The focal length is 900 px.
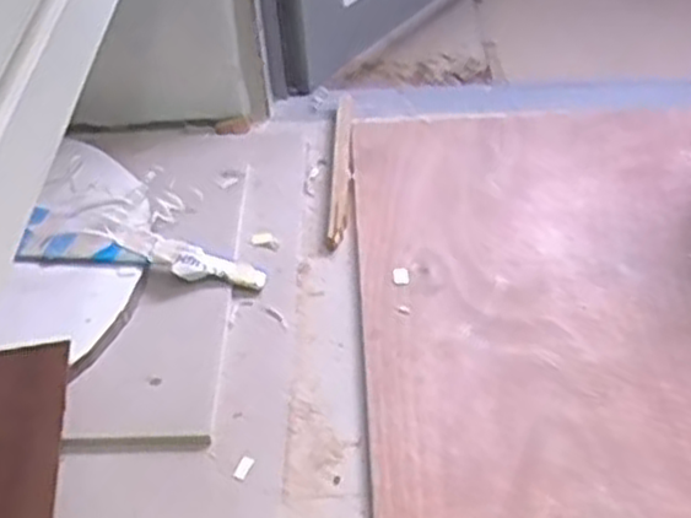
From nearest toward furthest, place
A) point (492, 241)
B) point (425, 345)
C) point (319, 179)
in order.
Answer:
point (425, 345) < point (492, 241) < point (319, 179)

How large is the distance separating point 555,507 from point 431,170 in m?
0.530

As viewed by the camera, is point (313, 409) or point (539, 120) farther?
point (539, 120)

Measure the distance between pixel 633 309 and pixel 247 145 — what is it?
1.861ft

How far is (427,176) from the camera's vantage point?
1166 mm

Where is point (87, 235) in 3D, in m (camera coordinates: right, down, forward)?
(-0.285, -0.027, 1.008)

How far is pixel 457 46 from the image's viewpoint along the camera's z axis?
5.176 feet

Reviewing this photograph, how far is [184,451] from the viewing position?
32.93 inches

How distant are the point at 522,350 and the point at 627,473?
17.2 centimetres

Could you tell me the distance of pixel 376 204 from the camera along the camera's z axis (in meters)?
1.115

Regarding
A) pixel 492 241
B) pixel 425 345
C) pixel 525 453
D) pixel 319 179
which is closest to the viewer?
pixel 525 453

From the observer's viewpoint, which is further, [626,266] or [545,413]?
[626,266]

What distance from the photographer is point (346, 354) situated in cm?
93.7

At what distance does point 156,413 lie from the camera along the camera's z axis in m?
0.867

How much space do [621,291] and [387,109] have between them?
48.1 cm

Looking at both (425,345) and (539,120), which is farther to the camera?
(539,120)

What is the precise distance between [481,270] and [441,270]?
46mm

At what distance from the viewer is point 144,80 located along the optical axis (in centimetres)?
120.5

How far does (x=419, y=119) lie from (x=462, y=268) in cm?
32.1

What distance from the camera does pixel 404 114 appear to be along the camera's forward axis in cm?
131.0

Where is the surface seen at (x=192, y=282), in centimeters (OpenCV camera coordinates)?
(-16.7, 2.6, 98.6)

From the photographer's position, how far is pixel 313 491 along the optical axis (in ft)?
2.685

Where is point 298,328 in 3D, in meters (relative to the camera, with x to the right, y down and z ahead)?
(-0.050, 0.074, 0.964)
